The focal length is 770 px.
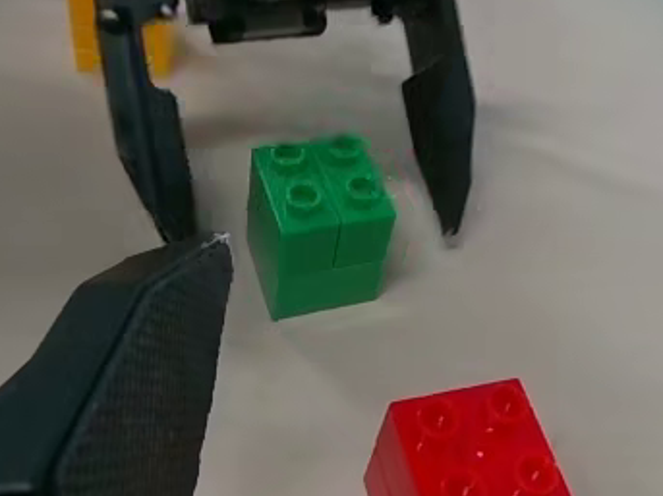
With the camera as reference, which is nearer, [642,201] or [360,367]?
[360,367]

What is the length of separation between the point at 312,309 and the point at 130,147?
0.213ft

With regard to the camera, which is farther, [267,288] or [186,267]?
[267,288]

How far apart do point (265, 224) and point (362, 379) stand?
48 millimetres

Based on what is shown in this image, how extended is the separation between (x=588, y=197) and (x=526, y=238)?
0.115 ft

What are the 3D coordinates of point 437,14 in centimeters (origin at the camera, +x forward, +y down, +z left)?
(22.2, -7.0, -3.2)

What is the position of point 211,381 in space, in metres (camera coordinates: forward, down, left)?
(0.096, 0.016, 0.014)

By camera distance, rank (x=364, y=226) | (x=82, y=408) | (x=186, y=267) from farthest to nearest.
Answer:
(x=364, y=226)
(x=186, y=267)
(x=82, y=408)

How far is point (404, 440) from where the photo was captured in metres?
0.155

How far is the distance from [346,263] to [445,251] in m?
0.043

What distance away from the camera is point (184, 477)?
0.086 meters

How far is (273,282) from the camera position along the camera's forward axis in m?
0.208

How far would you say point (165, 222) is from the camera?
0.677 ft

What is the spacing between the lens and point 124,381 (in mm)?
70

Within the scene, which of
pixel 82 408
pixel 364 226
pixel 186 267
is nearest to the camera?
pixel 82 408

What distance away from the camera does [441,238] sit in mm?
240

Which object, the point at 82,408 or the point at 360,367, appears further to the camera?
the point at 360,367

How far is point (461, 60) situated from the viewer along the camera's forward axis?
222 mm

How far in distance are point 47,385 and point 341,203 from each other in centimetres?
13.8

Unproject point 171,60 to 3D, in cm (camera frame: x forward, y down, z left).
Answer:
(27.4, -6.7, 5.6)

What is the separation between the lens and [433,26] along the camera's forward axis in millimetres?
225

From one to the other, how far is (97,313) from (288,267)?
12.7cm

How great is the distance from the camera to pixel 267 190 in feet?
0.656
